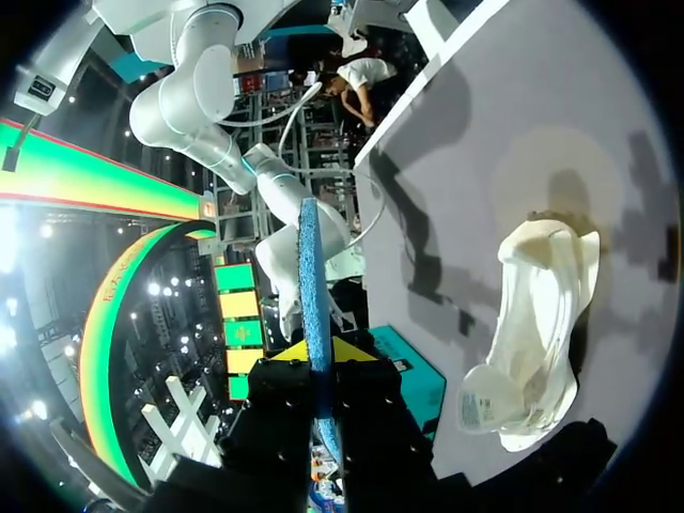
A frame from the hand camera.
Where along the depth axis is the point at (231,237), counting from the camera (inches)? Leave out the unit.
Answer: 83.8
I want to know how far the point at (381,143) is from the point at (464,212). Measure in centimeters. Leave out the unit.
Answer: 40.8
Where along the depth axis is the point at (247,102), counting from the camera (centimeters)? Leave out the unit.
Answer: 198.1
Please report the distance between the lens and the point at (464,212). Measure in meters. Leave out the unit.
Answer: 0.322
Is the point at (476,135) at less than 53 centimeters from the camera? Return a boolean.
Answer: true
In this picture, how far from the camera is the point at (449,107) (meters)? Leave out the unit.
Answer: 0.288
